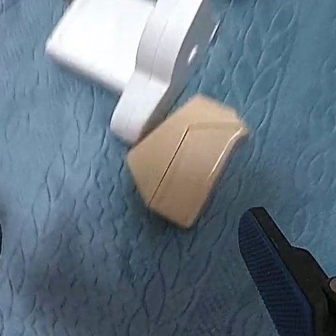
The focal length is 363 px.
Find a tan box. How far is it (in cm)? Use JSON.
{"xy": [186, 163], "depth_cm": 16.3}
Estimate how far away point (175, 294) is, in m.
0.171
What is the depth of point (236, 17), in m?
0.203
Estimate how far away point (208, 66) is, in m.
0.199
